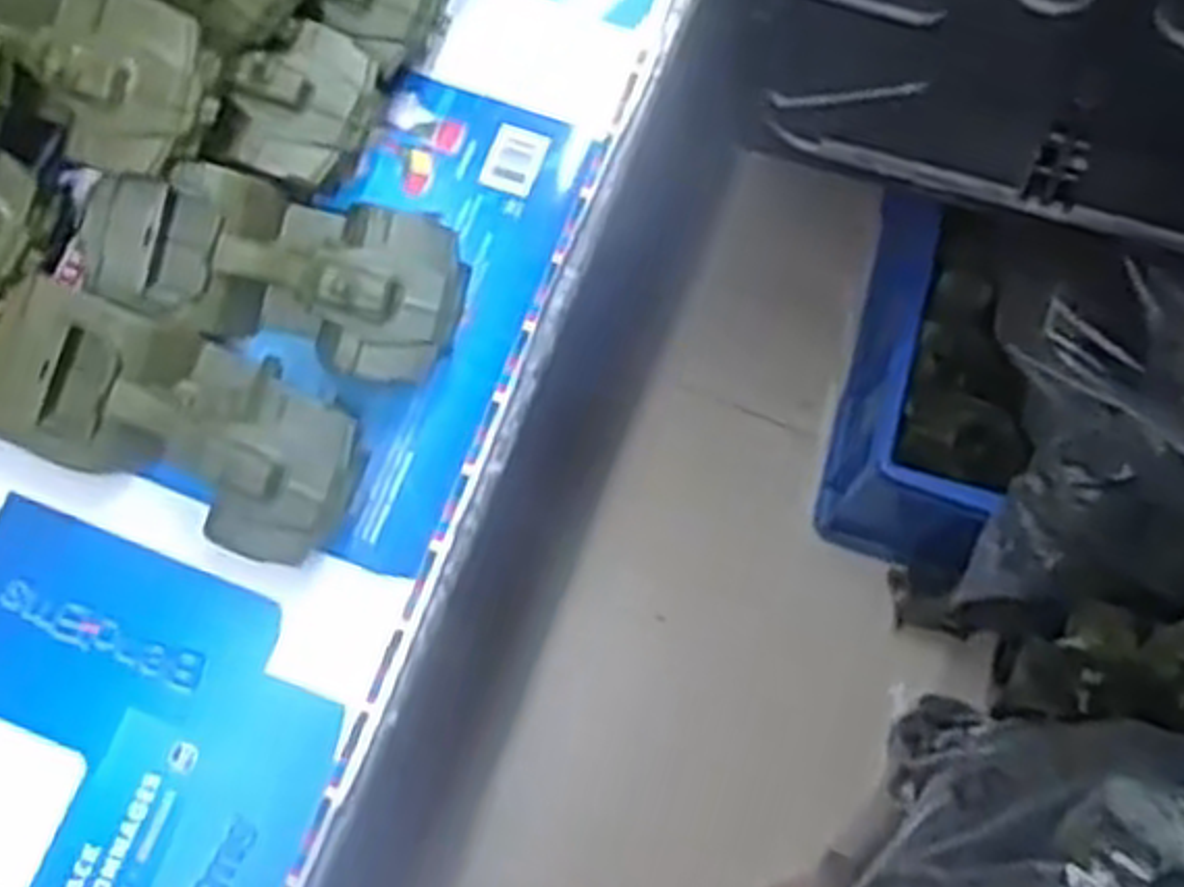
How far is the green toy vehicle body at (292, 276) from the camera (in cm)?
68.5
